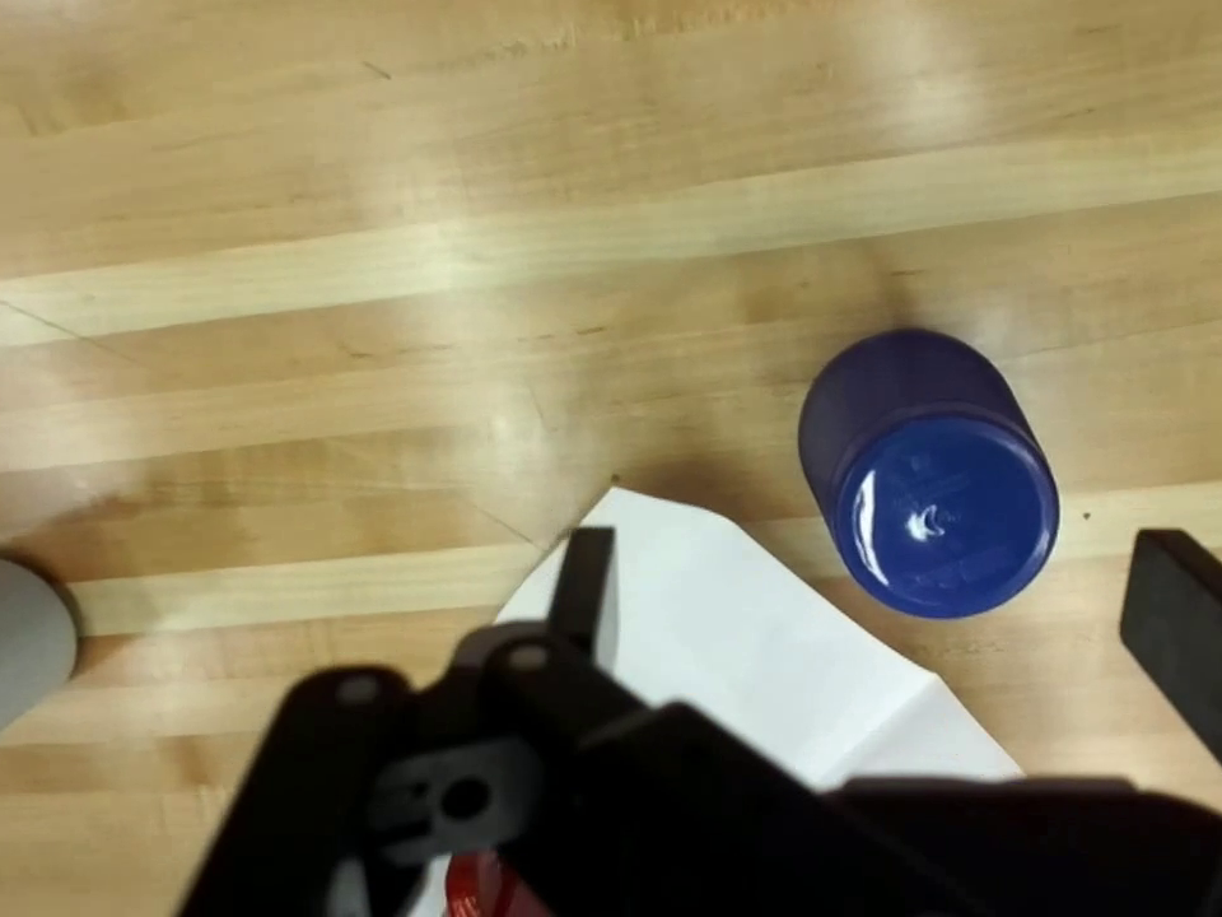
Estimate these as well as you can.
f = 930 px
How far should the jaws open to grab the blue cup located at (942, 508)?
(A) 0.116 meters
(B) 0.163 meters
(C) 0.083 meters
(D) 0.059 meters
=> (D)
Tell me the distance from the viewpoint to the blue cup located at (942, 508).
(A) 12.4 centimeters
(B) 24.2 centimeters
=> (B)
